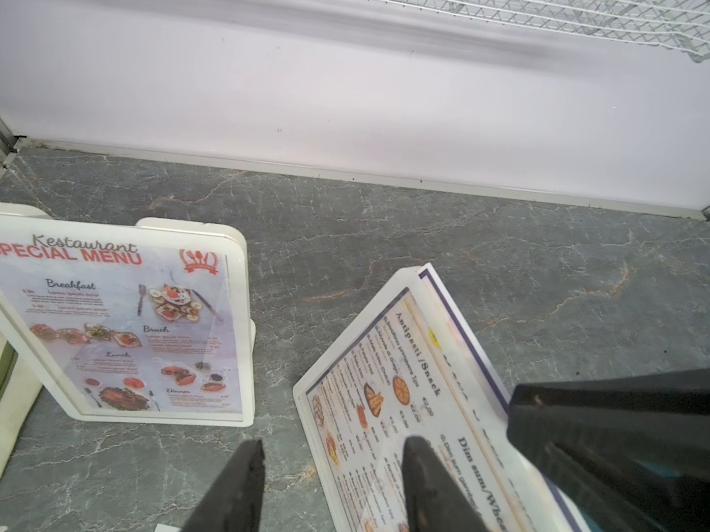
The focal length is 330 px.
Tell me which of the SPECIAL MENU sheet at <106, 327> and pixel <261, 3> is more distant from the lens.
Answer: My answer is pixel <261, 3>.
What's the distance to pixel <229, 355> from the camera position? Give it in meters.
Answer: It's about 0.24 meters away.
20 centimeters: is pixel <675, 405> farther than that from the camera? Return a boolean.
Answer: False
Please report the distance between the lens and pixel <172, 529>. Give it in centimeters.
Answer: Depth: 27 centimeters.
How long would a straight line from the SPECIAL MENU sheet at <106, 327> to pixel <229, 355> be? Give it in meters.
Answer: Looks like 0.08 meters.
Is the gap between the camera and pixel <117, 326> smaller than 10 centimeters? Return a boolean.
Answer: False
